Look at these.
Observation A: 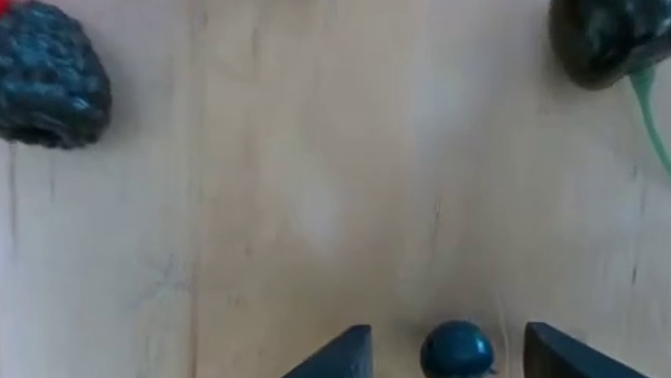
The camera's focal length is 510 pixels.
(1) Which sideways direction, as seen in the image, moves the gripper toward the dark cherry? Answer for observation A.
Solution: right
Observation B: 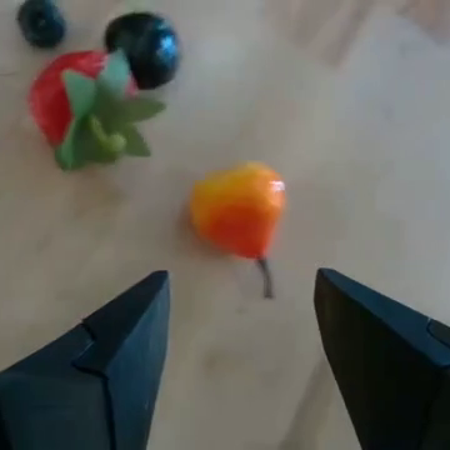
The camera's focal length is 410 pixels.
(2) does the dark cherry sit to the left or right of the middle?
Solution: left
